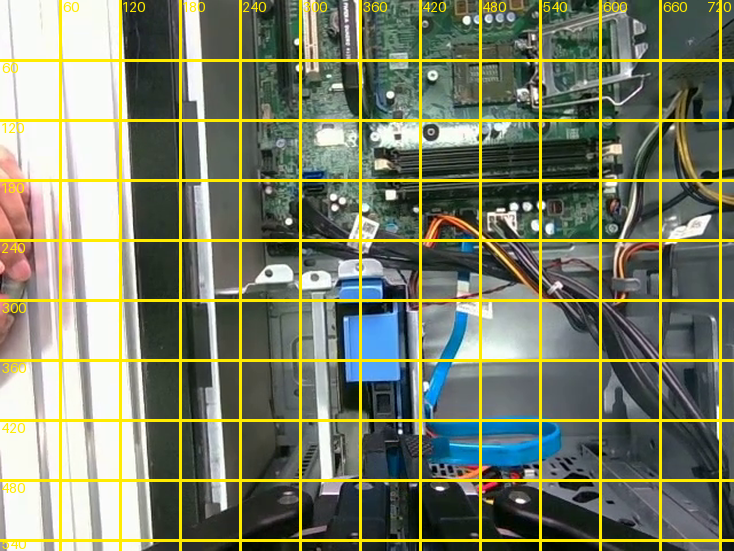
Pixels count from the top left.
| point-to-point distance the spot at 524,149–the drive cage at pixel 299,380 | 22.5 centimetres |
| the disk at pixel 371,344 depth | 17.8 centimetres |
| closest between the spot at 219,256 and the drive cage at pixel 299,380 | the spot at 219,256 |
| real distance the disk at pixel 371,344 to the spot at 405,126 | 19.2 centimetres |
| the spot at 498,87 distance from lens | 30.8 centimetres |
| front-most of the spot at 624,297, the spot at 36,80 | the spot at 624,297 |
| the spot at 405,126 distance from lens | 31.5 centimetres |
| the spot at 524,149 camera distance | 30.3 centimetres |
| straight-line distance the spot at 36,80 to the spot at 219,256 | 28.7 centimetres |
